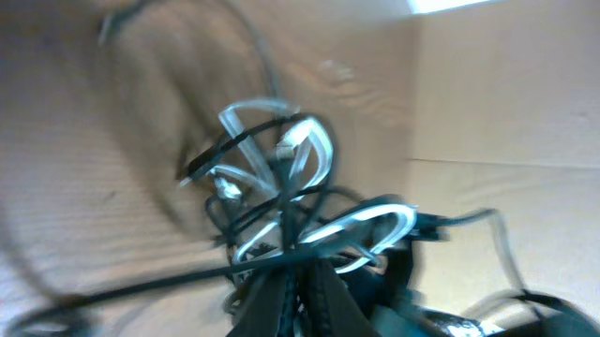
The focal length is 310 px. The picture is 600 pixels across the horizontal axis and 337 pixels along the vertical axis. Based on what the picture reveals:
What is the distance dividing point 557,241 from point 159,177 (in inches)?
33.32

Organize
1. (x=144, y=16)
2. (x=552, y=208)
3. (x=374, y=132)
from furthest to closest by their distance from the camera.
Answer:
(x=552, y=208), (x=374, y=132), (x=144, y=16)

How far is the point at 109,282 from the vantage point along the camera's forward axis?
0.185 m

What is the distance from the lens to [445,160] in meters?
0.810

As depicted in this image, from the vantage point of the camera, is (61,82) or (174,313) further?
(174,313)

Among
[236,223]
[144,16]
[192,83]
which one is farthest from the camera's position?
[236,223]

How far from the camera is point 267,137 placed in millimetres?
298

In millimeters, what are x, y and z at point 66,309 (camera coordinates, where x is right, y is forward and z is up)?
(-131, 166, -78)

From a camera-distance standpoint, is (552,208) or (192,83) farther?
(552,208)

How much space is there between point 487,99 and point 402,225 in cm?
70.2

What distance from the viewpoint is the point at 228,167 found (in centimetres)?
25.8

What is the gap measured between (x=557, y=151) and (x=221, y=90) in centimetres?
78.7

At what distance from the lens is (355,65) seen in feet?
1.578

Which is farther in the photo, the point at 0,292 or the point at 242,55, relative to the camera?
the point at 242,55

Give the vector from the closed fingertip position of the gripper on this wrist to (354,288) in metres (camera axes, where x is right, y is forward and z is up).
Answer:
(0.035, 0.104, -0.045)

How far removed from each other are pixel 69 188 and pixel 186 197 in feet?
0.250

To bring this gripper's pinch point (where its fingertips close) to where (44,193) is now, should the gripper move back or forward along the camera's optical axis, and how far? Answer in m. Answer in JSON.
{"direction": "forward", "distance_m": 0.059}

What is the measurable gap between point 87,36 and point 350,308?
0.634 feet

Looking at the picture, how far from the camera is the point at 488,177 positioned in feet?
2.493

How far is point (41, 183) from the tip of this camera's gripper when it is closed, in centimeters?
14.6

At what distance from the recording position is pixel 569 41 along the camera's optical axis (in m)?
0.681

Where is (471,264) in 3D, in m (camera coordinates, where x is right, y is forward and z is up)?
(0.430, 0.771, -0.245)

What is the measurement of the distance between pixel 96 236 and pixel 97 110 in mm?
73

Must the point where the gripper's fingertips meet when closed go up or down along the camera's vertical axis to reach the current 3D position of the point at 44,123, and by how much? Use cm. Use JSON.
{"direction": "up", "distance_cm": 5.7}

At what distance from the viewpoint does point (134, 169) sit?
0.636ft

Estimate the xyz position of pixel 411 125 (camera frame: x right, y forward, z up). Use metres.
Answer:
(0.295, 0.827, 0.116)

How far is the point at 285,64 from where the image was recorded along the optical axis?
323 millimetres
